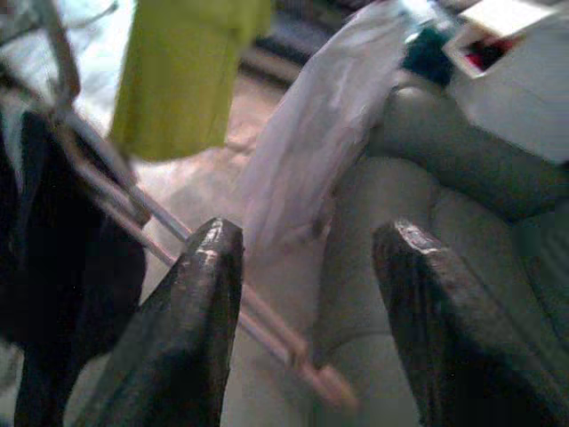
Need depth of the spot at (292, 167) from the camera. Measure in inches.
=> 36.8 inches.
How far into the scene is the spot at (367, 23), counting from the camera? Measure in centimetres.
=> 80.1 centimetres.
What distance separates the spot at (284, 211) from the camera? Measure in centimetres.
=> 106.1 centimetres.
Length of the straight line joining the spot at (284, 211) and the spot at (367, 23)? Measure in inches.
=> 21.1 inches.
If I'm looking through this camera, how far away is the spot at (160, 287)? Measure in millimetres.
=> 66 millimetres.
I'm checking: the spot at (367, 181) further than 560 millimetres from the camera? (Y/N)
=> Y.
